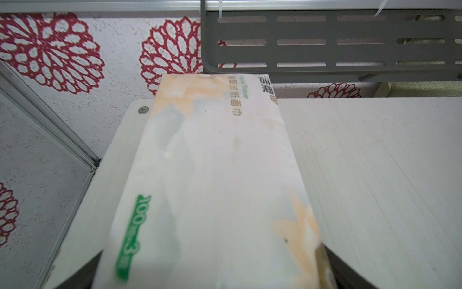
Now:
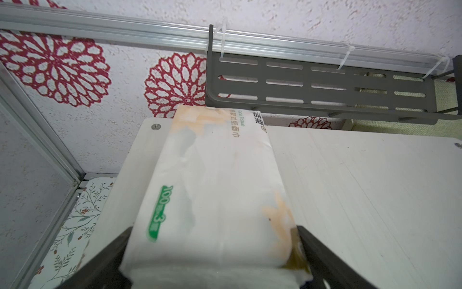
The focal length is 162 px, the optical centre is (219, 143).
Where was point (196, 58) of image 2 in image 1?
[192, 24]
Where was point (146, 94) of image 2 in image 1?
[142, 73]
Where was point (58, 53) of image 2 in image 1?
[44, 36]
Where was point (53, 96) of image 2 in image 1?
[51, 84]
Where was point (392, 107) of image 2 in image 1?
[449, 62]
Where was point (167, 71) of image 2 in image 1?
[161, 43]
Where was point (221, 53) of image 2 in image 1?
[220, 12]
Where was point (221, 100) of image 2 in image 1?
[221, 71]
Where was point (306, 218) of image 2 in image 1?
[326, 218]
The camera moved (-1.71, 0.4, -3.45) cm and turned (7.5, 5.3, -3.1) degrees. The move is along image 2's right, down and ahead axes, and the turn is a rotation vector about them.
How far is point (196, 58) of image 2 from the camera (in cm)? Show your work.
Same point in image 1: (192, 24)
Lens distortion: small, but non-square pixels can throw off triangulation
Depth by eye ≈ 34.4 cm
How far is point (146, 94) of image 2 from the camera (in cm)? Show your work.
Same point in image 1: (142, 73)
Lens distortion: small, but non-square pixels can throw off triangulation
Depth by eye ≈ 38.7 cm
